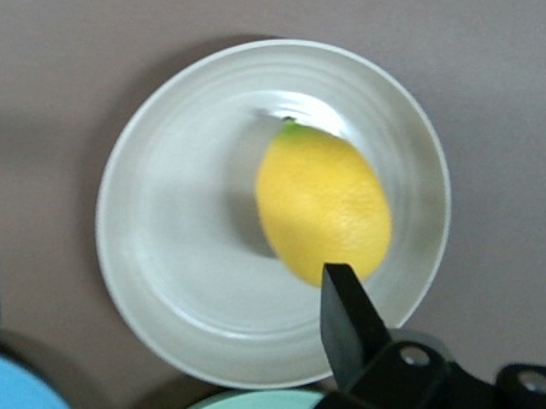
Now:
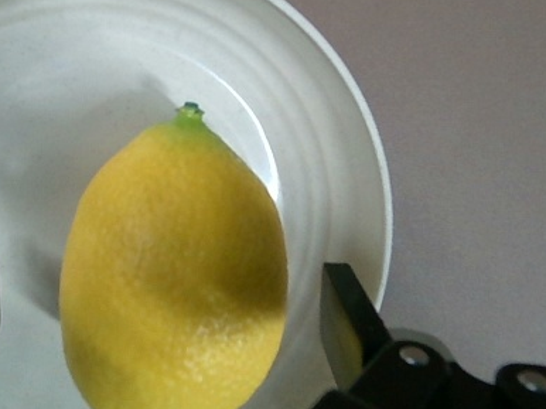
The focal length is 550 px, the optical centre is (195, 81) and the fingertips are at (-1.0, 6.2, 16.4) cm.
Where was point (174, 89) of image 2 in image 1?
[274, 109]
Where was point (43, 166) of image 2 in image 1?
[225, 182]
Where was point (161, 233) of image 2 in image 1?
[303, 188]
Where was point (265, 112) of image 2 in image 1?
[329, 96]
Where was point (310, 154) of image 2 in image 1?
[366, 106]
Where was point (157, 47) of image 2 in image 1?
[256, 93]
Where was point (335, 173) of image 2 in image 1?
[384, 108]
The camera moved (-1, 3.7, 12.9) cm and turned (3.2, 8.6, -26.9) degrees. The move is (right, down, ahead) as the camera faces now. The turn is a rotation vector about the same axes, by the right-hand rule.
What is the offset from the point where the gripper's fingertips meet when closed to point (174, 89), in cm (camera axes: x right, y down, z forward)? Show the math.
Match in image 1: (274, 109)
Lens distortion: small
Corrected for the turn = (274, 109) rotated by (-3.2, -8.6, 26.9) degrees = (166, 152)
Disparity in y = 152 − 89 = 63 px
Pixels from centre = 152 − 81 = 71 px
Depth = (focal length × move down − pixels from centre × move ahead) / disparity = (550 × 3.7 − 71 × 12.9) / 63 = (2035 − 915.9) / 63 = 1119.1 / 63 = 17.8 cm
Right of the camera = (x − centre x) × depth / focal length = (174 − 195) × 17.8 / 550 = -0.7 cm
Down from the camera = (y − centre y) × depth / focal length = (89 − 81) × 17.8 / 550 = 0.3 cm
From the fingertips = (right, down, depth) − fingertips = (-0.7, 0.3, 17.8) − (-1.0, 6.2, 16.4) = (0.3, -5.9, 1.4) cm
Is that point where the fingertips would close? no
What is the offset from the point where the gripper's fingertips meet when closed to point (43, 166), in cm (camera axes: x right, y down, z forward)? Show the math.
Match in image 1: (225, 182)
Lens distortion: small
Corrected for the turn = (225, 182) rotated by (-3.2, -8.6, 26.9) degrees = (88, 198)
Disparity in x = 88 − 43 = 45 px
Pixels from centre = 88 − 195 = -107 px
Depth = (focal length × move right − pixels from centre × move ahead) / disparity = (550 × (-1) − (-107) × 12.9) / 45 = (-550 − (-1380.3)) / 45 = 830.3 / 45 = 18.5 cm
Right of the camera = (x − centre x) × depth / focal length = (43 − 195) × 18.5 / 550 = -5.1 cm
Down from the camera = (y − centre y) × depth / focal length = (166 − 81) × 18.5 / 550 = 2.9 cm
From the fingertips = (right, down, depth) − fingertips = (-5.1, 2.9, 18.5) − (-1.0, 6.2, 16.4) = (-4.1, -3.3, 2.1) cm
Is that point where the fingertips would close? no
